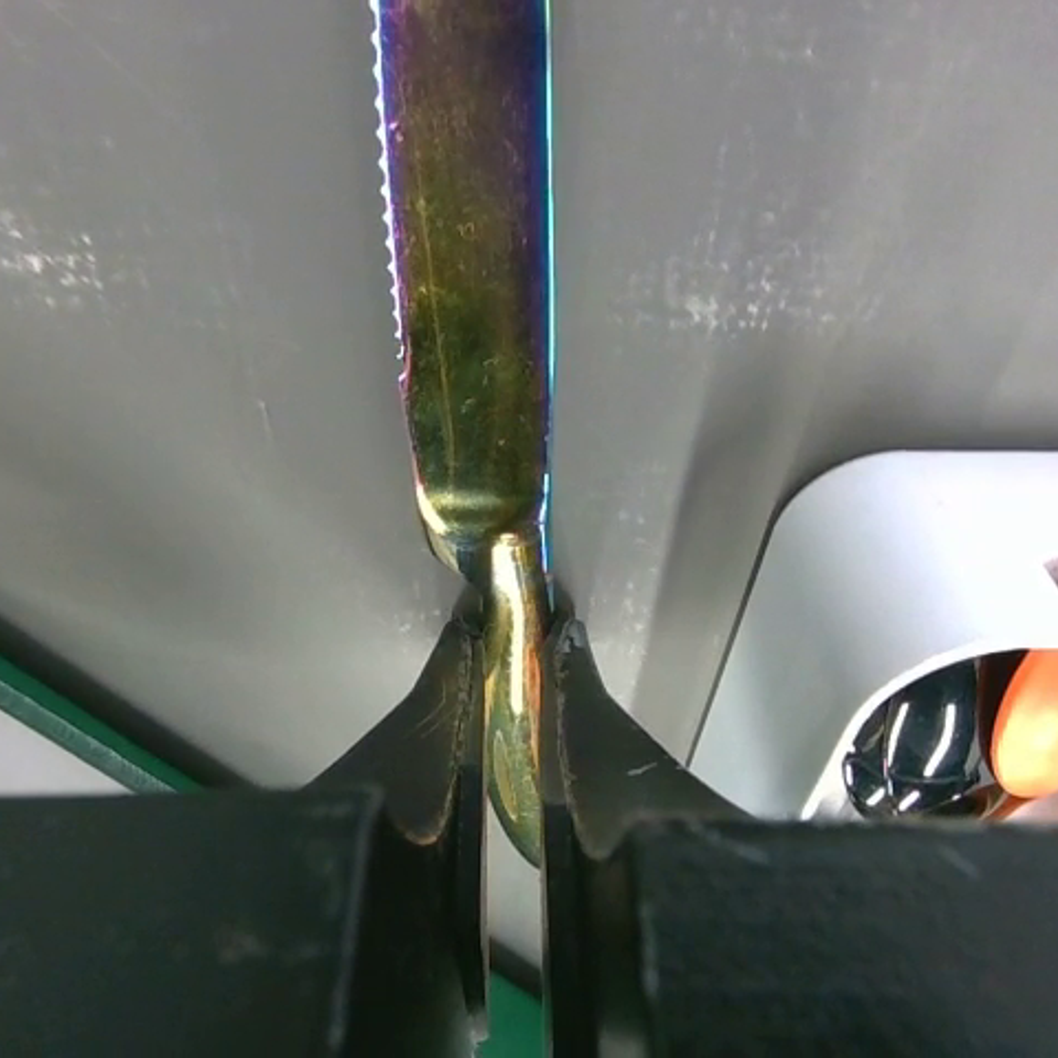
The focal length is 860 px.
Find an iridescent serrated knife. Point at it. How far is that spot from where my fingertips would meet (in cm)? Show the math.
Where the fingertips would meet: at (517, 641), depth ≈ 14.9 cm
Iridescent serrated knife: at (463, 65), depth ≈ 8.5 cm
Ahead = object depth − fingertip depth = 8.5 − 14.9 = -6.4 cm
Right of the fingertips ≈ -0.6 cm
Down from the fingertips ≈ -6.5 cm
Distance = √(ahead² + right² + down²) = √((-6.4)² + (-0.6)² + (-6.5)²) = 9.1 cm
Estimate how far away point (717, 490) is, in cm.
13.1
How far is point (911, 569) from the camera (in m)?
0.11
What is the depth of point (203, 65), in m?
0.09
